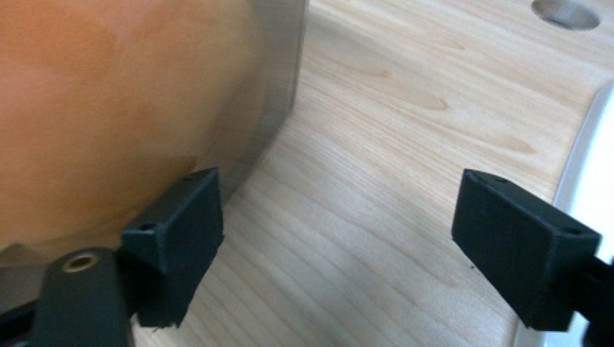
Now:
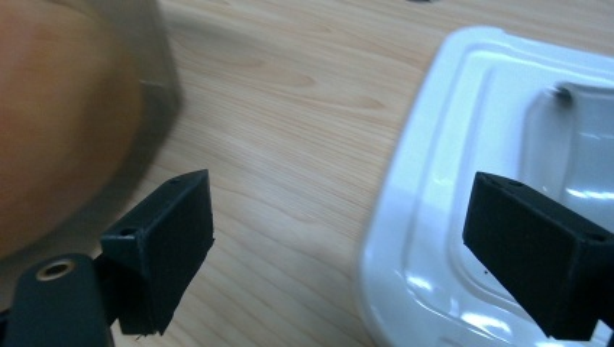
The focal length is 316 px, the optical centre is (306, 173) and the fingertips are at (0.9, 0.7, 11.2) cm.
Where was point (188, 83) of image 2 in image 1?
[305, 83]
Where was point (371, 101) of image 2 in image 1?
[519, 143]
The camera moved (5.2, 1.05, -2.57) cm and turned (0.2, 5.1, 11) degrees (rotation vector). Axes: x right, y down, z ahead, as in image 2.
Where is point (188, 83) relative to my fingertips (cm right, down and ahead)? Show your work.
Match in image 1: (305, 83)
Lens distortion: small
Corrected for the turn = (305, 83) rotated by (-0.2, -5.1, -11) degrees = (260, 88)
Shift in x = 260 - 188 = 72 px
Pixels from centre = 260 - 306 = -46 px
Depth = (focal length * move right - pixels from centre * move ahead) / shift = (316 * 5.2 - (-46) * (-2.57)) / 72 = (1643.2 - 118.22) / 72 = 1524.98 / 72 = 21.2 cm
Right of the camera = (x - centre x) * depth / focal length = (188 - 306) * 21.2 / 316 = -7.9 cm
Down from the camera = (y - centre y) * depth / focal length = (83 - 173) * 21.2 / 316 = -6.0 cm
Offset = (right, down, depth) - fingertips = (-7.9, -6.0, 21.2) - (0.9, 0.7, 11.2) = (-8.8, -6.7, 10.0) cm
Would closing now pinch that exact spot? no
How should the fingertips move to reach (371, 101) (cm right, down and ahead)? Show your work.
Match in image 1: (519, 143)
Lens distortion: small
Corrected for the turn = (519, 143) rotated by (-0.2, -5.1, -11) degrees = (472, 110)
Shift in x = 472 - 371 = 101 px
Pixels from centre = 472 - 306 = 166 px
Depth = (focal length * move right - pixels from centre * move ahead) / shift = (316 * 5.2 - 166 * (-2.57)) / 101 = (1643.2 - (-426.62)) / 101 = 2069.82 / 101 = 20.5 cm
Right of the camera = (x - centre x) * depth / focal length = (371 - 306) * 20.5 / 316 = 4.2 cm
Down from the camera = (y - centre y) * depth / focal length = (101 - 173) * 20.5 / 316 = -4.7 cm
Offset = (right, down, depth) - fingertips = (4.2, -4.7, 20.5) - (0.9, 0.7, 11.2) = (3.3, -5.4, 9.3) cm
Would closing now pinch that exact spot? no
